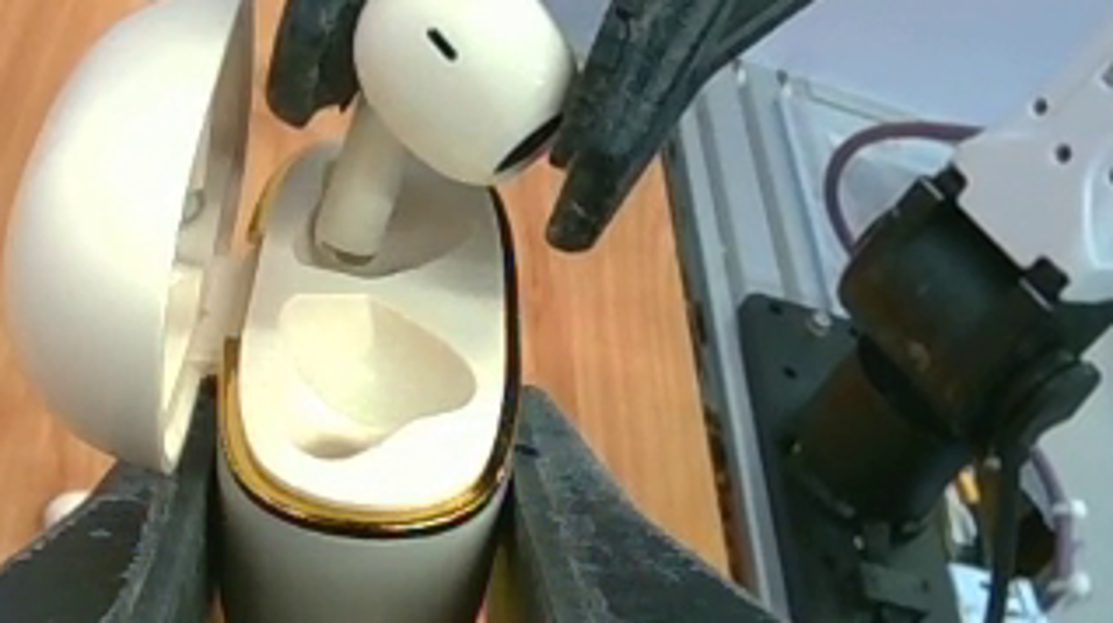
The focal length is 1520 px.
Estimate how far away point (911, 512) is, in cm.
59.4
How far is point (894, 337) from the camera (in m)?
0.547
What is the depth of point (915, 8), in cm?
84.2
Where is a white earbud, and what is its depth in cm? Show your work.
Location: (460, 50)
Opposite edges: (359, 95), (547, 135)
Size in the image = sqrt((547 - 359)**2 + (135 - 95)**2) = 192 px
True size ~ 1.5 cm
Distance = focal length * true size / size in the image = 1520 * 1.5 / 192 = 11.9 cm
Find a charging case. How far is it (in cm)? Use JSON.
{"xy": [162, 295], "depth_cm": 10.2}
